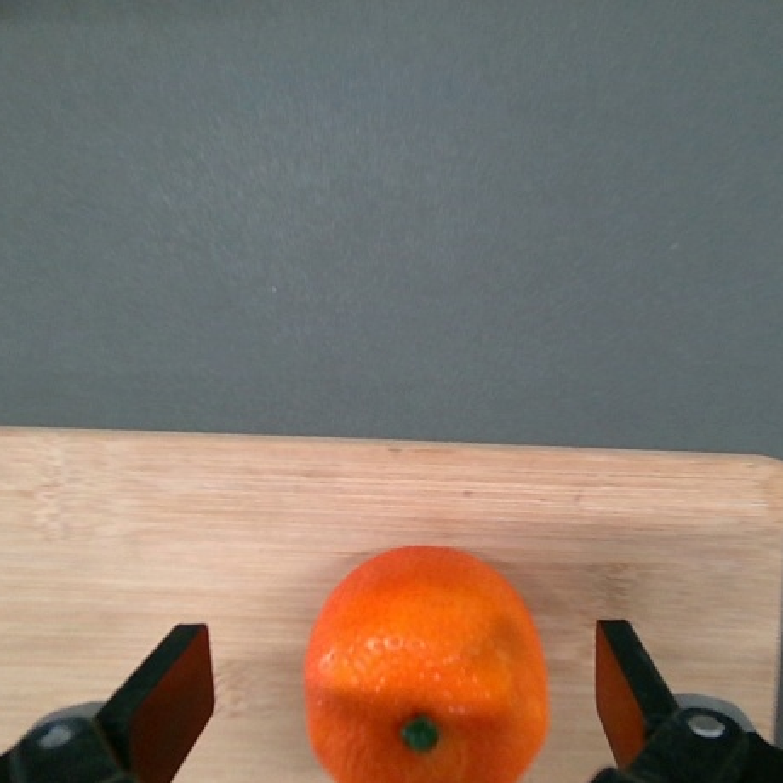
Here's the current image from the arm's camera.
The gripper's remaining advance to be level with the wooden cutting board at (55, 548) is 52mm.
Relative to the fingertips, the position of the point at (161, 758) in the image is lower.
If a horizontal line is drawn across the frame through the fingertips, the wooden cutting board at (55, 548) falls above it.
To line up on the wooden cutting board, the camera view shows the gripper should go up.
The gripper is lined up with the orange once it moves 5mm right and 5mm up.
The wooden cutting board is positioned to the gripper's left.
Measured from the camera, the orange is 157mm away.
